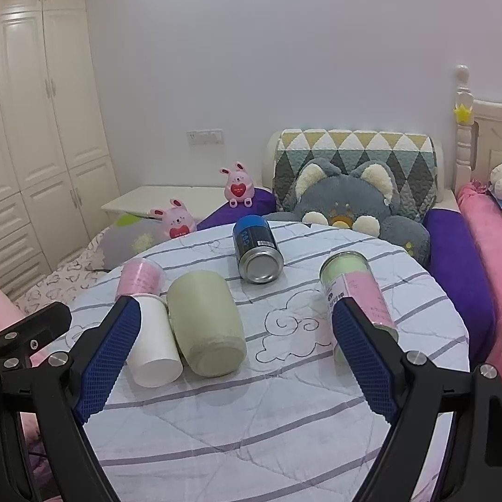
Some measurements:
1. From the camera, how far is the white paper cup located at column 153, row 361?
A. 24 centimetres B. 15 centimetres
A
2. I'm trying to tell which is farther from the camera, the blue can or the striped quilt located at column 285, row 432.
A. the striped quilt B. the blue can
B
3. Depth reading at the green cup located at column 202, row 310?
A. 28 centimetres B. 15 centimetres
A
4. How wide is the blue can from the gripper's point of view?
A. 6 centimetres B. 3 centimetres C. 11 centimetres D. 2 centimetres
A
